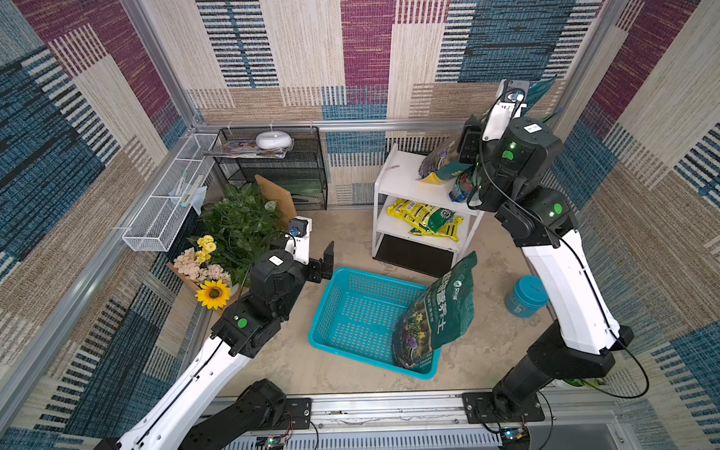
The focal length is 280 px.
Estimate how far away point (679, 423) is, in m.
0.616
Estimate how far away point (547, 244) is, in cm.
38.6
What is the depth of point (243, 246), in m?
0.802
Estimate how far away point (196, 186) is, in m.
0.811
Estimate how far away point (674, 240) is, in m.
0.607
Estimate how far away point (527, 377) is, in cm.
56.6
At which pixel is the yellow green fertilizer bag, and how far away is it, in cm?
(417, 214), 88.6 cm
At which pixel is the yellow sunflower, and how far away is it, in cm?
(212, 294), 71.2 cm
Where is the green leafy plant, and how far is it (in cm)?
(240, 224), 83.8 cm
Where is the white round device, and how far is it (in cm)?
(272, 140), 87.8 cm
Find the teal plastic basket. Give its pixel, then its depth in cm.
(355, 313), 92.8 cm
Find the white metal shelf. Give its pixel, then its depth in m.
(416, 224), 0.891 m
